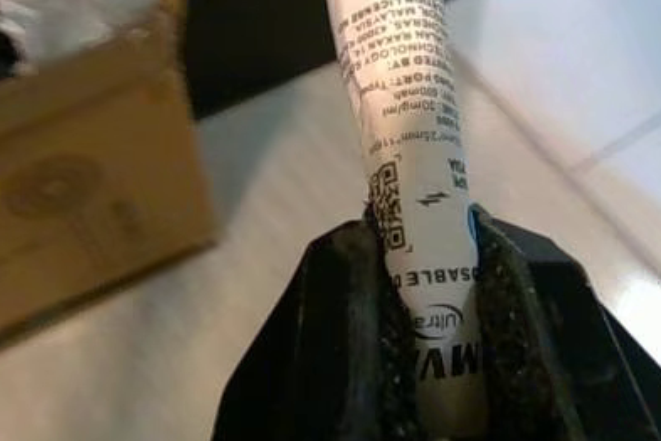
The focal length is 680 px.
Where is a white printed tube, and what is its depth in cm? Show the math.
Location: (391, 68)
Edge pixels: (354, 114), (456, 99)
Apparent span = √((456 − 354)² + (114 − 99)²) = 103 px
Actual span ≈ 1.5 cm
Depth = focal length × actual span ÷ apparent span = 680 × 1.5 ÷ 103 = 9.9 cm
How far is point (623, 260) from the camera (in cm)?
86.8
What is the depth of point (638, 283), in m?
0.851
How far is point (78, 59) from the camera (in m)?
0.493
